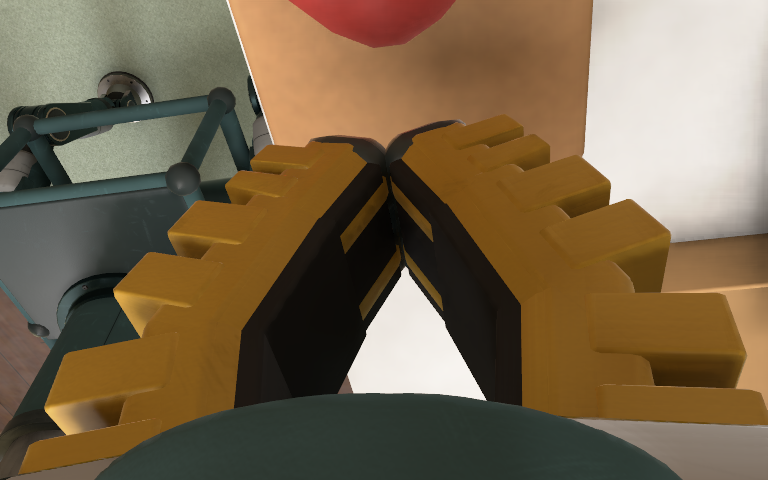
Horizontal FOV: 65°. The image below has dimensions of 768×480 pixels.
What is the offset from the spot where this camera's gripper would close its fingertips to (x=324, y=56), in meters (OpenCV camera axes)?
(-0.020, -0.050, 0.056)

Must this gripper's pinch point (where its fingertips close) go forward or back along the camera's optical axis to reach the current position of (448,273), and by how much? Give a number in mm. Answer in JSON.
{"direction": "back", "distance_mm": 21}

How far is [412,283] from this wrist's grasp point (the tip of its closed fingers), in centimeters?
24.1

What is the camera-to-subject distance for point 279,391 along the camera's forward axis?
8.4 centimetres

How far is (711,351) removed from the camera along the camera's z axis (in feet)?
0.21

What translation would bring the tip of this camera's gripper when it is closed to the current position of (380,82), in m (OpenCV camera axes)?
(-0.003, -0.044, 0.061)

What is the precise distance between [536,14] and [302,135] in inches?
3.07

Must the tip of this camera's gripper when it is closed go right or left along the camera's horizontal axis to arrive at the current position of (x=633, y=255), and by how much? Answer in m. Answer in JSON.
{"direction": "right", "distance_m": 0.030}

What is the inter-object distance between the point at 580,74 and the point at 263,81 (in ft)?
0.31

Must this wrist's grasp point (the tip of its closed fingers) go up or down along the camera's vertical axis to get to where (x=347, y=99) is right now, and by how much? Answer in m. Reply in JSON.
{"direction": "up", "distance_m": 0.039}

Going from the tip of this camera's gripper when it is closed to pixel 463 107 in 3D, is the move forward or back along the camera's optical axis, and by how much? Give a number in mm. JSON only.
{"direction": "forward", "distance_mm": 65}

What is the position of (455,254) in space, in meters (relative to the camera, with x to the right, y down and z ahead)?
(0.011, 0.002, 0.089)

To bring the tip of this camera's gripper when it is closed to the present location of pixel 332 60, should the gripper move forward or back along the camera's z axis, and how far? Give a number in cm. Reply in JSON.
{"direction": "forward", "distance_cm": 5.7}

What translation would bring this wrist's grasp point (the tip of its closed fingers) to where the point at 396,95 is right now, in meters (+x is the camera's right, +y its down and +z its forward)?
(0.001, -0.040, 0.063)

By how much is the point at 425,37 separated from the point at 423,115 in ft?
0.08

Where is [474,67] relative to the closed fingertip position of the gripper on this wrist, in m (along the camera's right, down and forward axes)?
(0.024, -0.047, 0.057)

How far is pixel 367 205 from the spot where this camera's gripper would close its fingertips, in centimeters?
1.2

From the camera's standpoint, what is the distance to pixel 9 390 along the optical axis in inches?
66.84

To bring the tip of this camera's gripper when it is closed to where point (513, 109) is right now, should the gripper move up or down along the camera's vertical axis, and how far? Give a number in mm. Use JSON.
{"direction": "up", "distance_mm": 37}

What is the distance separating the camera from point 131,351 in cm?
7.8
